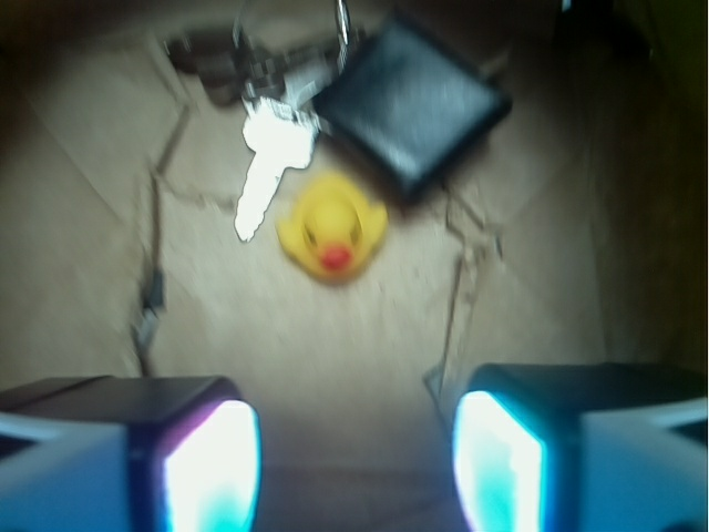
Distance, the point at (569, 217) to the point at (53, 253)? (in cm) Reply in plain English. I get 19.2 centimeters.
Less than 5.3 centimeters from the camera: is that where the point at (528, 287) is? Nope
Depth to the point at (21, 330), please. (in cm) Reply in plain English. Maybe 12.5 centimeters.
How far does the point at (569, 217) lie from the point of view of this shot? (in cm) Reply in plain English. 13.1 centimeters from the camera.
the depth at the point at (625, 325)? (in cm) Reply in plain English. Its depth is about 12.2 centimeters.
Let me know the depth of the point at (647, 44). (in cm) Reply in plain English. Maybe 9.8 centimeters.
